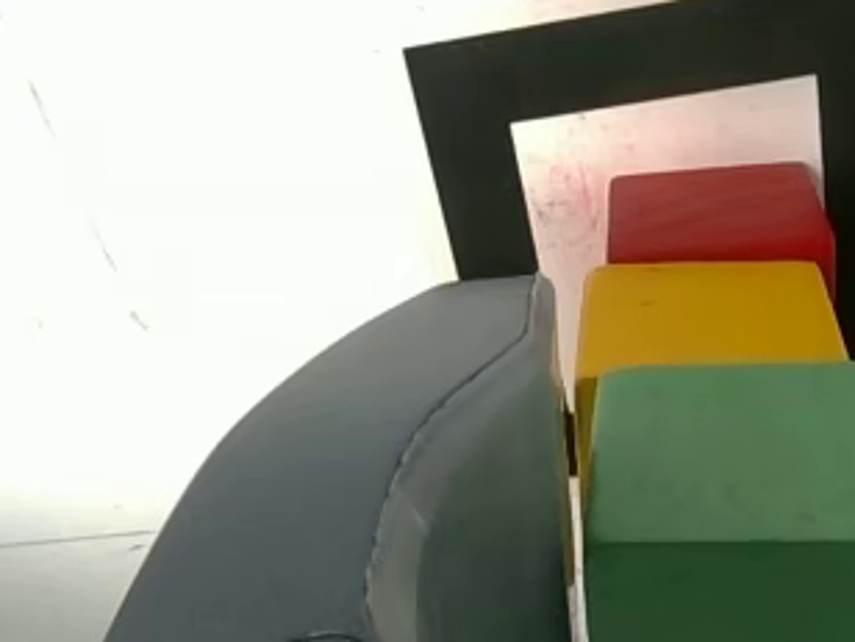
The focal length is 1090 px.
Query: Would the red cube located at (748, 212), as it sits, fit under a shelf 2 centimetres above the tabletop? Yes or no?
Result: no
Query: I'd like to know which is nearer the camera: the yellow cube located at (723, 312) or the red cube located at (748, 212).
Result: the yellow cube
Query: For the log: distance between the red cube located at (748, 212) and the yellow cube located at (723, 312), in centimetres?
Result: 3.9 centimetres
